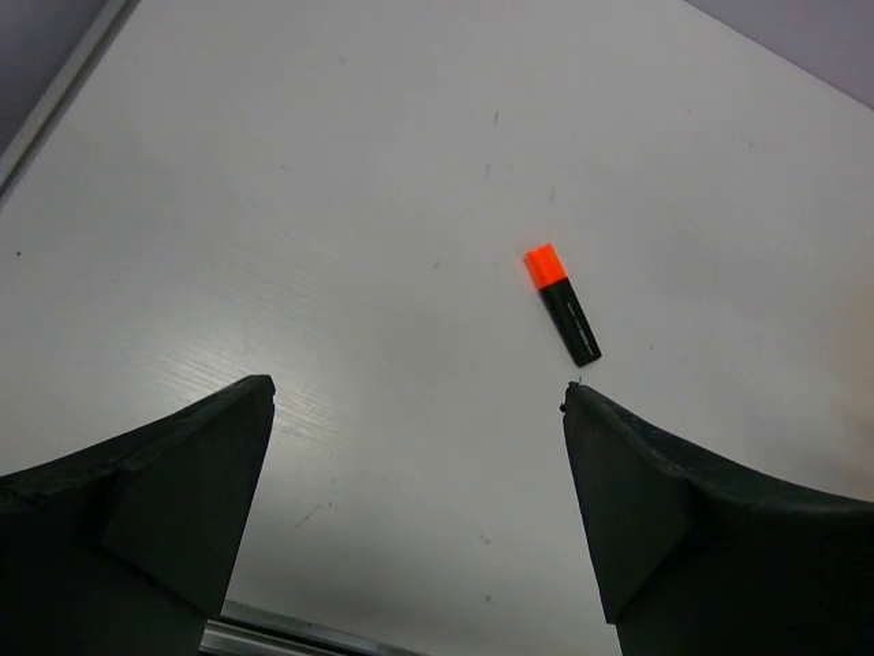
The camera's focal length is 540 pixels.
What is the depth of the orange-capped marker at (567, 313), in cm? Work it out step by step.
Physical span ~ 10.4 cm
Edge pixels: (535, 249), (592, 362)
Span in the image = sqrt((592 - 535)**2 + (362 - 249)**2) = 127 px
Distance from the camera = focal length * physical span / span in the image = 540 * 10.4 / 127 = 44.2 cm
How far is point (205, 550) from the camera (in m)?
0.108
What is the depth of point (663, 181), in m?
0.520
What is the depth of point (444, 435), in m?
0.398
